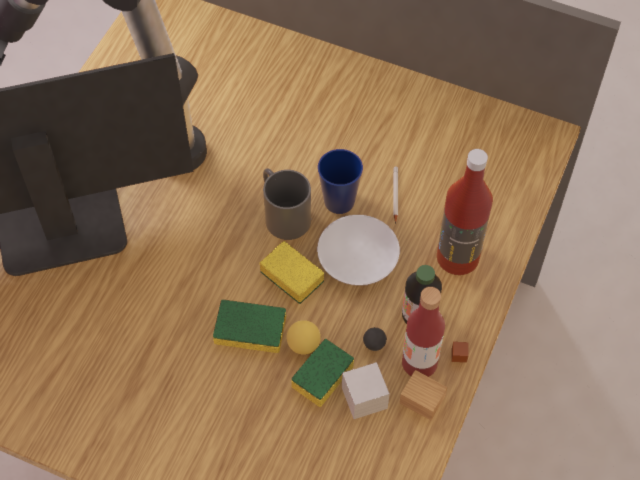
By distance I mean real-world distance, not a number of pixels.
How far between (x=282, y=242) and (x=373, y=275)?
0.554 ft

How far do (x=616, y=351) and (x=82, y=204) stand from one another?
4.158 feet

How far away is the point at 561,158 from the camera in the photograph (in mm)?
2165

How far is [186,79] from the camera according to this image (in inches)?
78.07

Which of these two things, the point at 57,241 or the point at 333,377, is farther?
the point at 57,241

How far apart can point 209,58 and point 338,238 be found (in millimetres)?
492

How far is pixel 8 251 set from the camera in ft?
6.713

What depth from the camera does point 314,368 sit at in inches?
74.83

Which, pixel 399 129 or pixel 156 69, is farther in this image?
pixel 399 129

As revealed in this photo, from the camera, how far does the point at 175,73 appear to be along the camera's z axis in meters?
1.819

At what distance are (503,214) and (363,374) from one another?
0.437 m

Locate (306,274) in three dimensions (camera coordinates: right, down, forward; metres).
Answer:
(-0.023, 0.059, 1.996)

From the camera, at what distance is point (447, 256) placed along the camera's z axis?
199.6 centimetres

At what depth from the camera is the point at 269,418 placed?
1.891 m

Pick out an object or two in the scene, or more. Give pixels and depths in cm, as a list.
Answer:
- sponge [249, 326]: 194.7 cm
- monitor [84, 158]: 193.5 cm

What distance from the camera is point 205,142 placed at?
2145 millimetres

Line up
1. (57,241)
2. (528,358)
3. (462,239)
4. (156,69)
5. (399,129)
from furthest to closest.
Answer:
(528,358), (399,129), (57,241), (462,239), (156,69)

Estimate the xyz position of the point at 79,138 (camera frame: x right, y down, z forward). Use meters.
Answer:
(-0.391, -0.165, 1.889)
